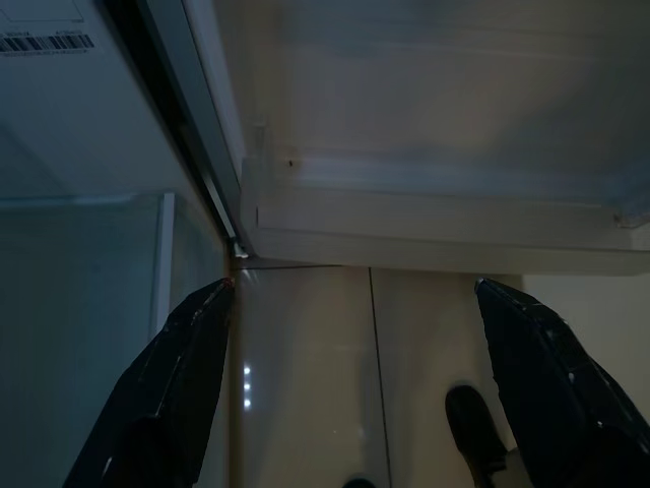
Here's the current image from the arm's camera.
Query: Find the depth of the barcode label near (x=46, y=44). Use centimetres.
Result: approximately 24.3 centimetres
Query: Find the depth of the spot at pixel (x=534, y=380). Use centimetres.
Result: approximately 8.0 centimetres
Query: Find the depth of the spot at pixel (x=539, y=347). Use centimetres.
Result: approximately 7.9 centimetres
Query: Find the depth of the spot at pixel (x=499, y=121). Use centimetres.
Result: approximately 35.5 centimetres
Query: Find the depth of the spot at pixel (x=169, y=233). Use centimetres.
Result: approximately 40.6 centimetres
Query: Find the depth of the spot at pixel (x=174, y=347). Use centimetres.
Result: approximately 7.8 centimetres
